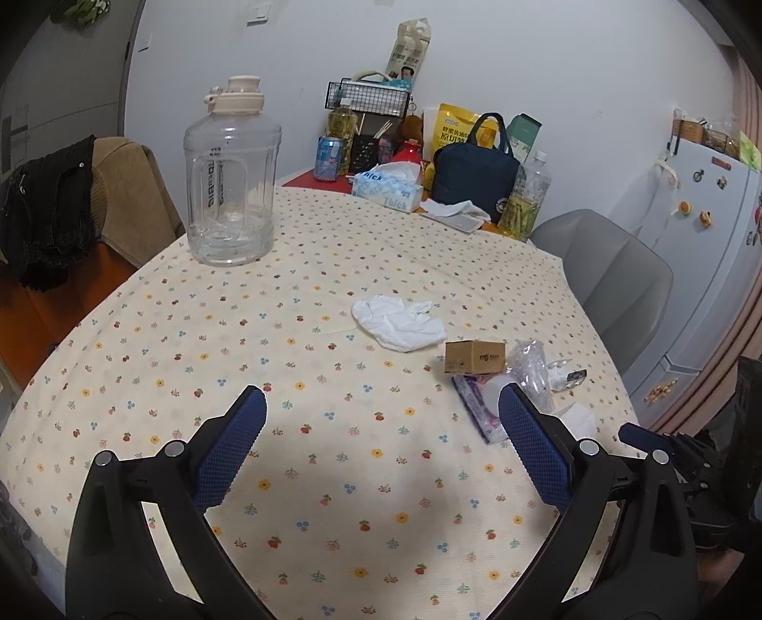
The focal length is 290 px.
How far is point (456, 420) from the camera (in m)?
0.22
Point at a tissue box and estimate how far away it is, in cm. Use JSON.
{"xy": [393, 192], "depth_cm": 57.1}
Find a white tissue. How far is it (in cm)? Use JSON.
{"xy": [400, 328], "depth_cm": 27.3}
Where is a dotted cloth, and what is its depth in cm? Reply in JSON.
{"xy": [369, 498], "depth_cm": 15.9}
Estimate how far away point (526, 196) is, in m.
0.59
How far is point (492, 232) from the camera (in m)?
0.67
